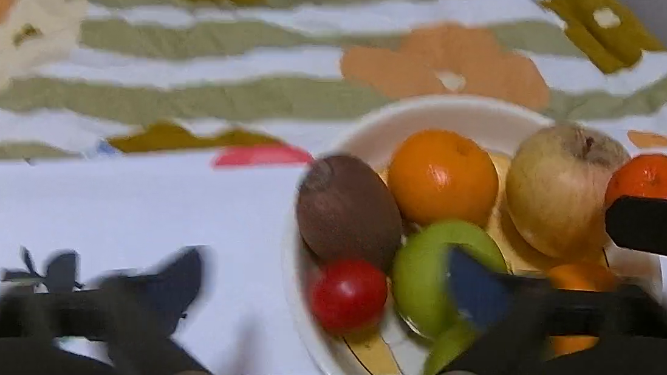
1. How wide is the red tomato seen at x=350, y=291, so I know how far to open the claw, in cm?
3.3
2. Quick check: how far is the kiwi seen at x=347, y=211 from the red tomato seen at x=350, y=291, in cm?
3.4
3. To pick up the kiwi seen at x=347, y=211, how wide is it across, in cm?
5.0
